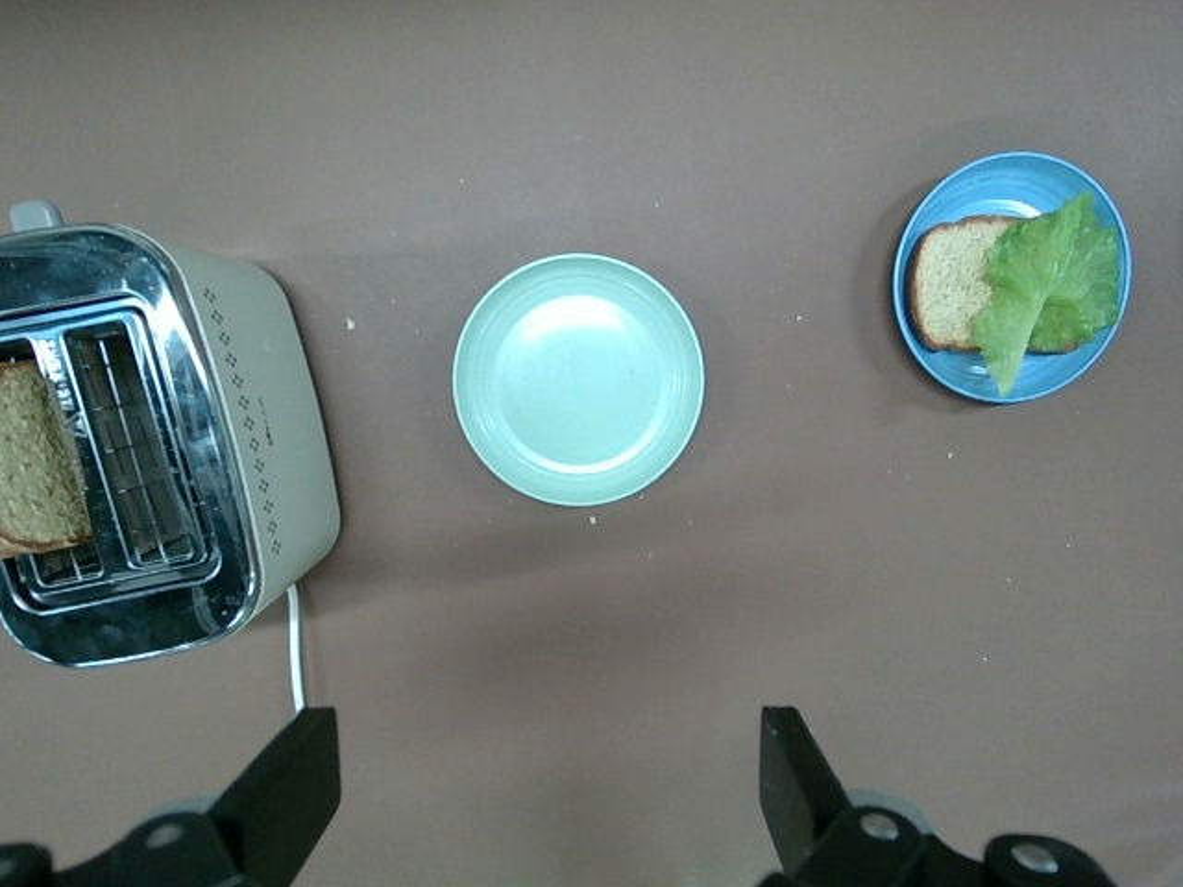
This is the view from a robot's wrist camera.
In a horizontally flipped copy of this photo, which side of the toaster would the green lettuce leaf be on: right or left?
left

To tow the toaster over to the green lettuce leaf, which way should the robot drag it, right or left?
right

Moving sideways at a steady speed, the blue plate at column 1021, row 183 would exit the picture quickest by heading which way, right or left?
right

